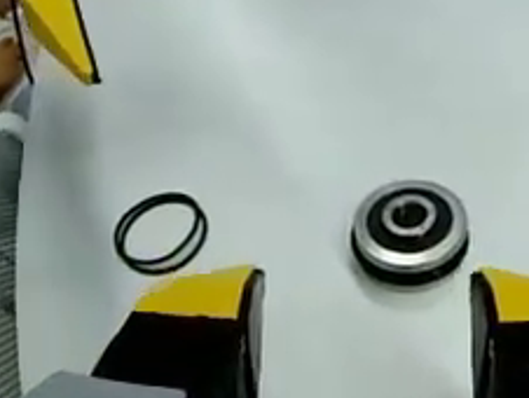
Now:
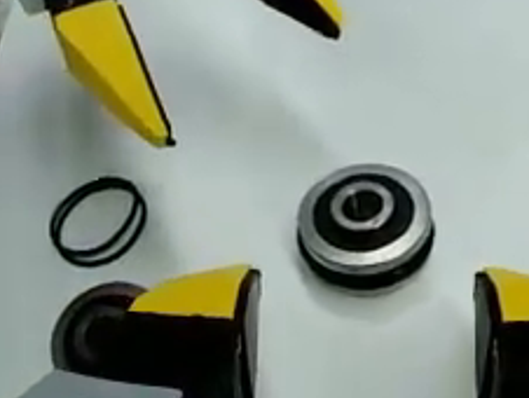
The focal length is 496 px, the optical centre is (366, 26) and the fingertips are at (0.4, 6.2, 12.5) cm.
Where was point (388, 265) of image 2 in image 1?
[429, 266]
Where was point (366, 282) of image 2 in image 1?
[410, 279]
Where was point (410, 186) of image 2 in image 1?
[449, 198]
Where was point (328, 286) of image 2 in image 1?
[378, 284]
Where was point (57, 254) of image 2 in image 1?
[121, 263]
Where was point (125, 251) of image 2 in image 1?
[188, 261]
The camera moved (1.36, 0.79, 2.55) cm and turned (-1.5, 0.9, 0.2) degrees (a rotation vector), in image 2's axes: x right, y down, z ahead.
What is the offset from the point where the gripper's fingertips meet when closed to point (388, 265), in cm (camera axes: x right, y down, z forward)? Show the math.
Match in image 1: (429, 266)
Lens distortion: too large to triangulate
Estimated depth ≈ 13.0 cm
Right of the camera ≈ 0.6 cm
Down from the camera ≈ 6.8 cm
From the fingertips = (right, down, depth) - fingertips = (0.6, 6.8, 13.0) - (0.4, 6.2, 12.5) = (0.2, 0.6, 0.5) cm
Between the fingers? yes
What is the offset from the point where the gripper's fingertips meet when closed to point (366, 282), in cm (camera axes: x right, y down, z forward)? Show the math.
Match in image 1: (410, 279)
Lens distortion: too large to triangulate
Estimated depth ≈ 13.5 cm
Right of the camera ≈ 0.0 cm
Down from the camera ≈ 7.7 cm
From the fingertips = (right, down, depth) - fingertips = (0.0, 7.7, 13.5) - (0.4, 6.2, 12.5) = (-0.4, 1.5, 1.0) cm
Between the fingers? maybe
